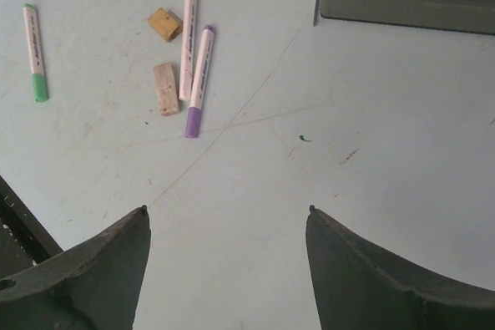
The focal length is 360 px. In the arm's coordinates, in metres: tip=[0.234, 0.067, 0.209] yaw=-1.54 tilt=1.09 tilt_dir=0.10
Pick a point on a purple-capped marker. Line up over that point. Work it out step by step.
Purple-capped marker: at (209, 31)
Where the gripper would land: (258, 232)
Offset right in the picture ≈ -0.048 m
Offset up in the picture ≈ 0.208 m
Picture right, in the arm's axes = (cos(yaw), sin(yaw)) = (cos(-1.54), sin(-1.54)) = (0.031, -1.000)
Picture up, in the arm's axes = (-sin(yaw), cos(yaw)) = (1.000, 0.031)
Move = offset right × picture right + offset up × picture up = -0.048 × (0.031, -1.000) + 0.208 × (1.000, 0.031) = (0.207, 0.054) m
New position = tip + move = (0.234, 0.067) + (0.207, 0.054) = (0.441, 0.121) m
Distance to move = √(0.207² + 0.054²) = 0.214 m
Lined up to begin with (within 0.02 m)? 0.214 ≥ 0.02, so no
